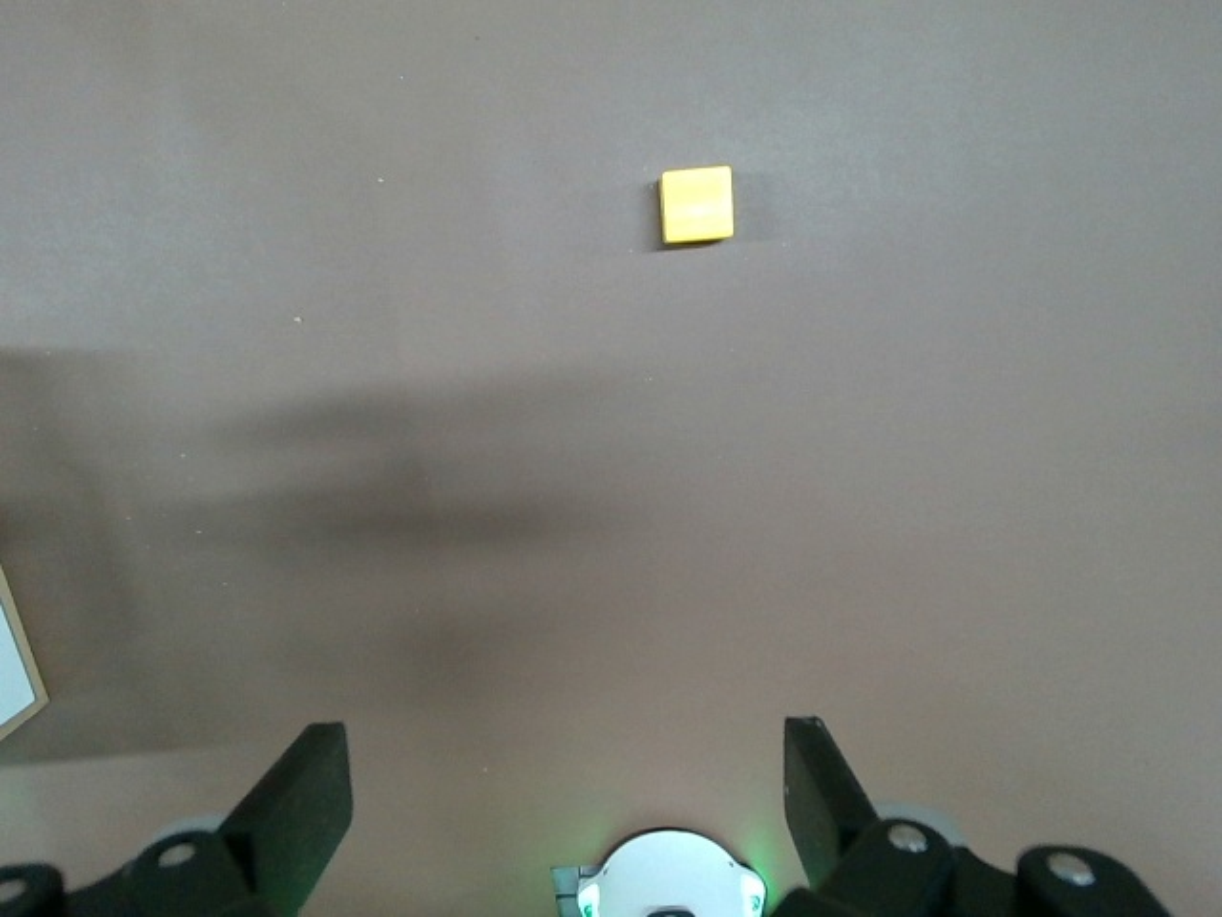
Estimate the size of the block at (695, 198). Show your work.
Real size ≈ 5.5 cm
Edges: (693, 168), (699, 245)
Apparent size = sqrt((699 - 693)^2 + (245 - 168)^2) = 77 px
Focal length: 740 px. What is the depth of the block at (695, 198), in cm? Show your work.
Distance from the camera = focal length * real size / apparent size = 740 * 5.5 / 77 = 52.9 cm
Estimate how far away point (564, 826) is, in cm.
73.5
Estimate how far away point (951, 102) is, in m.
0.549
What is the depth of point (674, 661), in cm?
68.2
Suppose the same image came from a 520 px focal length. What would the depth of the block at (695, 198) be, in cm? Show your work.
Distance from the camera = focal length * real size / apparent size = 520 * 5.5 / 77 = 37.1 cm
